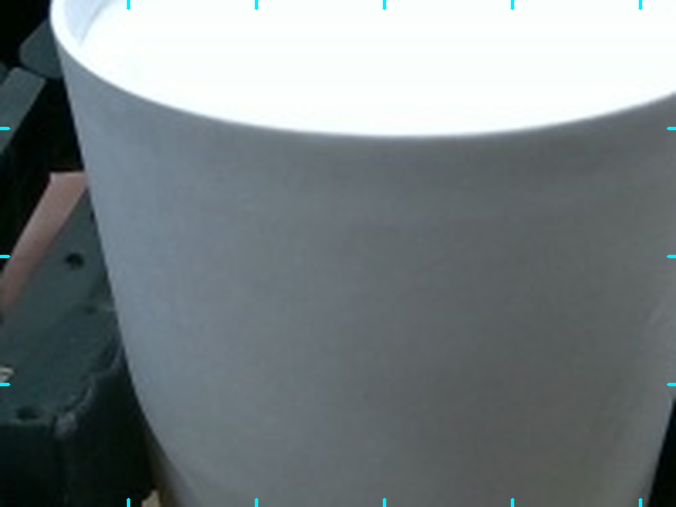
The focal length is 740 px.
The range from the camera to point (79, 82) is 0.05 m.
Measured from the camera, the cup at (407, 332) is 0.05 m away.
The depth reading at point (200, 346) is 0.06 m.
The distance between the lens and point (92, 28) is 0.06 m.
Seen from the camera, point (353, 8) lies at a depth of 0.06 m.
